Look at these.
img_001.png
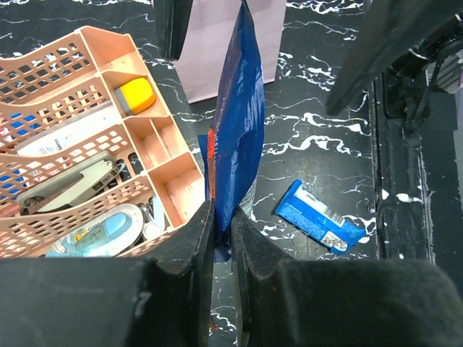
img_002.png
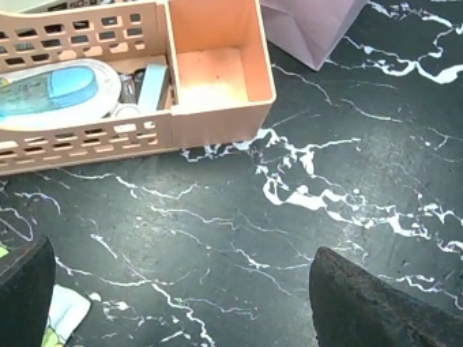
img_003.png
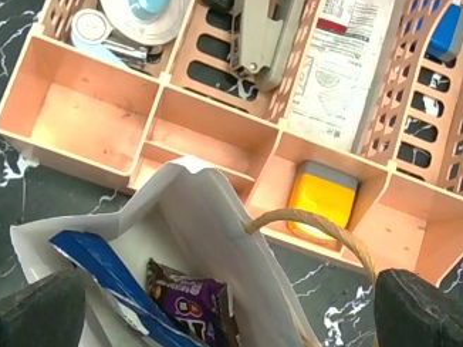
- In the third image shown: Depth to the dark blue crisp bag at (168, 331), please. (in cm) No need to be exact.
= 24
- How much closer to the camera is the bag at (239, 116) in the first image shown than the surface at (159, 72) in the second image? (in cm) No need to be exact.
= 29
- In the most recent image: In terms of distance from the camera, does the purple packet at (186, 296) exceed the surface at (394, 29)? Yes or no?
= No.
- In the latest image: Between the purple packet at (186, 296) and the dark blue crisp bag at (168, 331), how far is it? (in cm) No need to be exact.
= 10
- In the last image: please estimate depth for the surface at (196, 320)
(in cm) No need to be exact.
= 34
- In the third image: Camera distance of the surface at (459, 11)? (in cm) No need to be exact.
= 47
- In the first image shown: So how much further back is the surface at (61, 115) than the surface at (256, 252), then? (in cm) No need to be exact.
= 36
